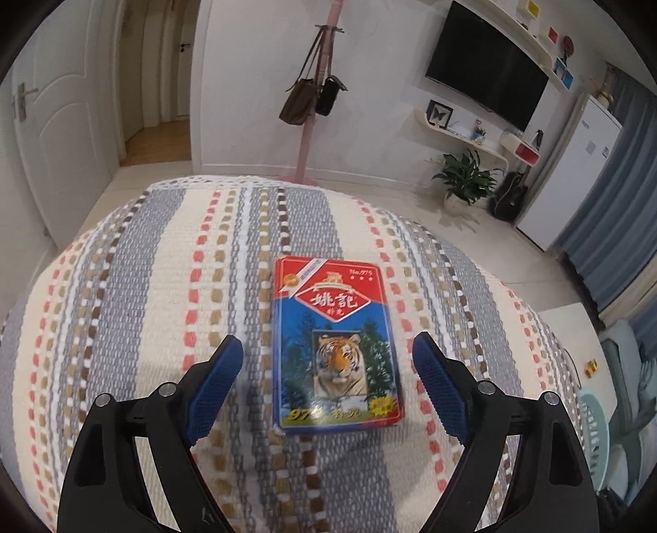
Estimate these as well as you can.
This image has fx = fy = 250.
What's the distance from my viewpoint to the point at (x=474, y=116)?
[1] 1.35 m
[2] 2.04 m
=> 1
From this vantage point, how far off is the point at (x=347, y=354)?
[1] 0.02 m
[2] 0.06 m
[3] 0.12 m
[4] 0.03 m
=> 3
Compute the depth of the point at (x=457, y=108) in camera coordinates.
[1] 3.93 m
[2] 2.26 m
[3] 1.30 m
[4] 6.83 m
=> 3
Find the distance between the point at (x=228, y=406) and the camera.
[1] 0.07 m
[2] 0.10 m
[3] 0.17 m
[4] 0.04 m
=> 2
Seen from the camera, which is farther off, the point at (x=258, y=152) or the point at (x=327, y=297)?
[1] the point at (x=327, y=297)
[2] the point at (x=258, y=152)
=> 2
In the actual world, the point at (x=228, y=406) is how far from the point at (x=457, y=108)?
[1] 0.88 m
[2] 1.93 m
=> 2
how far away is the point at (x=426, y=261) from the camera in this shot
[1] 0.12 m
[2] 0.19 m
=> 2
